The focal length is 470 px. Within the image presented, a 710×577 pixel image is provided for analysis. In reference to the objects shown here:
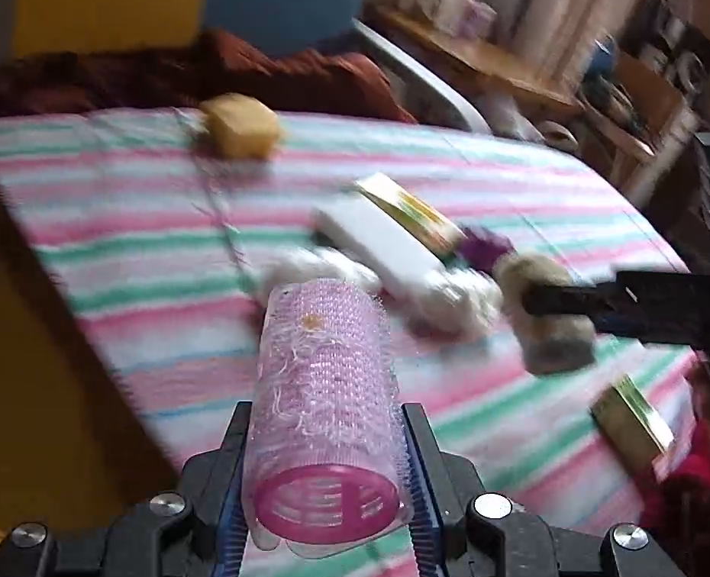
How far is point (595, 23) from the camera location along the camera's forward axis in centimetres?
142.1

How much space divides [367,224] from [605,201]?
563 mm

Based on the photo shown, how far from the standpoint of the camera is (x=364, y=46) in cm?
101.2

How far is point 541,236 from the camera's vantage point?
529 millimetres

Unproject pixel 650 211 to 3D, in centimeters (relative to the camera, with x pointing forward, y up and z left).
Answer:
(245.5, 46.6, -182.8)

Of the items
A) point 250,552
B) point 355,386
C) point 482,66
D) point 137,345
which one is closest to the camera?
point 355,386

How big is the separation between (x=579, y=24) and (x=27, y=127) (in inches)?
71.13

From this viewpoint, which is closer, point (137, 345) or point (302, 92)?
point (137, 345)

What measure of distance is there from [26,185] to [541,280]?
1.234ft

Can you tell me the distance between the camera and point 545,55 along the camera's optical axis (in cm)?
147.5

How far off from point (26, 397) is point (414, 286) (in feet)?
0.89

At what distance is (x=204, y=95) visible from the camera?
0.68m

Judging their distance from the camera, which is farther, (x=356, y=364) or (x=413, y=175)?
(x=413, y=175)

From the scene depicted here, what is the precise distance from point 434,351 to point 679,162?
111.47 inches

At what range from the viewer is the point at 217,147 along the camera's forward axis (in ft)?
1.36

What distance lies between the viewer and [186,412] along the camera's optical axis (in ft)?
0.75

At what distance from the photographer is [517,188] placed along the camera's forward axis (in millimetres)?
607

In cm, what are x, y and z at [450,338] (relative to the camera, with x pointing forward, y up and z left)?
(34.2, -3.7, -7.0)

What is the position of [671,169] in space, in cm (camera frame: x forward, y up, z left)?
(229.4, 70.4, -191.2)

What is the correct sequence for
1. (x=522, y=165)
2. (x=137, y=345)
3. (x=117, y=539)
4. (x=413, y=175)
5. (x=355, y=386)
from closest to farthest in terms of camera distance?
(x=117, y=539) → (x=355, y=386) → (x=137, y=345) → (x=413, y=175) → (x=522, y=165)

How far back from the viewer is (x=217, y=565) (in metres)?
0.06

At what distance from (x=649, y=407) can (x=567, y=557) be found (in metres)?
0.32
